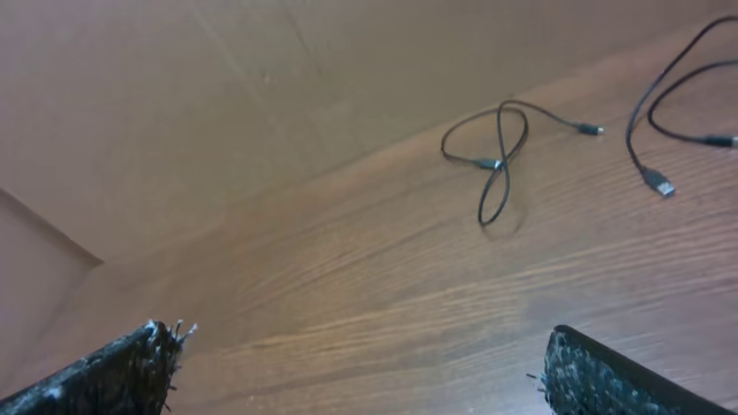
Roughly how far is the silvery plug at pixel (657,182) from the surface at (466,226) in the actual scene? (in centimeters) 22.5 cm.
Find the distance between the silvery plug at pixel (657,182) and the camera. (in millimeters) 425 mm.
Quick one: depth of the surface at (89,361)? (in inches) 2.7 in.
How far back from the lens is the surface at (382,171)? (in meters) 0.714 m.
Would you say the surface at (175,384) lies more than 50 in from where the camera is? No.
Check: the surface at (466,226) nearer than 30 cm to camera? No.
